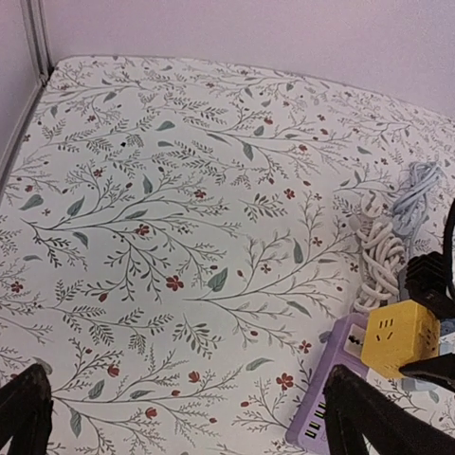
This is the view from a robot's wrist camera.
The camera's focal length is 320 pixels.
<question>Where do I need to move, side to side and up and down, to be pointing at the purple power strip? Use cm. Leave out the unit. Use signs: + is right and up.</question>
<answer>11.5, -20.3</answer>
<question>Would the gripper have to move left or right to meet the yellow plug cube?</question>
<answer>right</answer>
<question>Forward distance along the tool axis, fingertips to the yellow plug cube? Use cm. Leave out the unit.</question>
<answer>11.2</answer>
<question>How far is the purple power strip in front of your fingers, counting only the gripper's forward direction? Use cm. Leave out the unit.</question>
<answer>8.3</answer>
